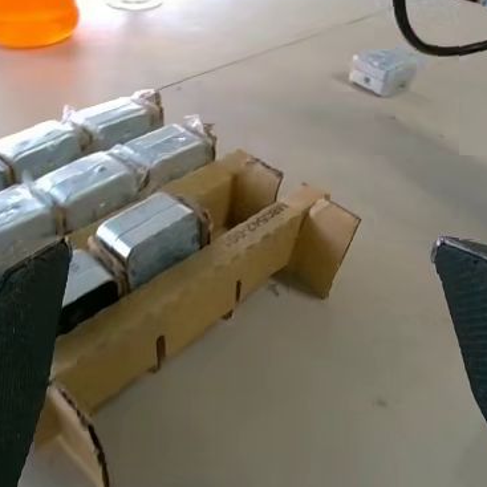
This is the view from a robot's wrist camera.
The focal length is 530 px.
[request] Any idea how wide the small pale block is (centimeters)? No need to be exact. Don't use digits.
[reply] Five centimetres
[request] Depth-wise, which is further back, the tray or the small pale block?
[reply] The small pale block
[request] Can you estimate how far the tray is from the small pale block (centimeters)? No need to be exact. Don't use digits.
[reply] Twenty-seven centimetres
